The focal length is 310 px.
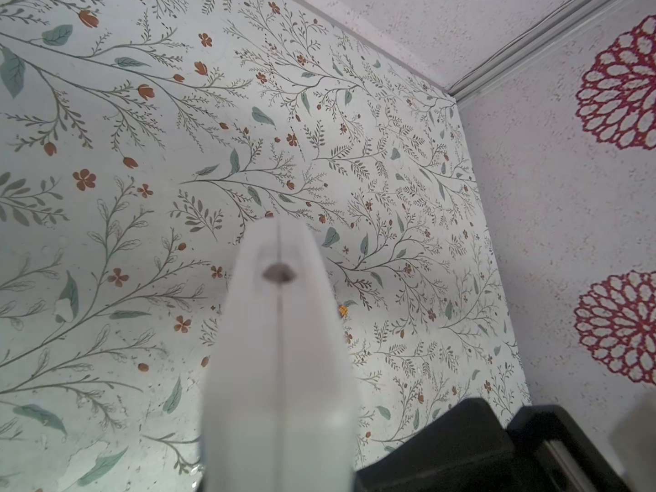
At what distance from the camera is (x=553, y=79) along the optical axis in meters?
0.694

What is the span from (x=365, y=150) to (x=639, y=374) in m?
0.558

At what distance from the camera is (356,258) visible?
0.410 metres

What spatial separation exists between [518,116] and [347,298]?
607 mm

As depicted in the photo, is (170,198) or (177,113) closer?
(170,198)

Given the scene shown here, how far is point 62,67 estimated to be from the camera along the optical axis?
0.753 feet

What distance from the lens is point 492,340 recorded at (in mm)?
588

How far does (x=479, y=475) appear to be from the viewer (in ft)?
0.394

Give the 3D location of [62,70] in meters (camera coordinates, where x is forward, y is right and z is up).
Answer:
(0.229, -0.223, 0.139)

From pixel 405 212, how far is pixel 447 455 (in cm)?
42.1

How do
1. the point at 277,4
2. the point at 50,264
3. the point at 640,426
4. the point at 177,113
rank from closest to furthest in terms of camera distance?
the point at 640,426 < the point at 50,264 < the point at 177,113 < the point at 277,4

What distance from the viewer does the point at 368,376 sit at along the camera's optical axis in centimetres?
37.1

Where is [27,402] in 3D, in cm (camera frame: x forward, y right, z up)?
(16.7, -19.4, -9.5)

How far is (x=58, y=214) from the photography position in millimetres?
203

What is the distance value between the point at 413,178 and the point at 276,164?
28.4 centimetres

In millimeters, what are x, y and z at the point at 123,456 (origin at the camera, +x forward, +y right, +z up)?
(195, -145, -141)

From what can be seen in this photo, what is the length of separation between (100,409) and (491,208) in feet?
2.591

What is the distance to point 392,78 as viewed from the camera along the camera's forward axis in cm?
60.4

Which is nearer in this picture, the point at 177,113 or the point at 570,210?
the point at 177,113

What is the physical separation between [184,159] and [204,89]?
0.088 m

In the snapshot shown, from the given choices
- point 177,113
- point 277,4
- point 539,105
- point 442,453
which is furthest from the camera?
point 539,105

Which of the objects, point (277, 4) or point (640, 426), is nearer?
point (640, 426)

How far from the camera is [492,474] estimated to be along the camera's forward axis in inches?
4.80
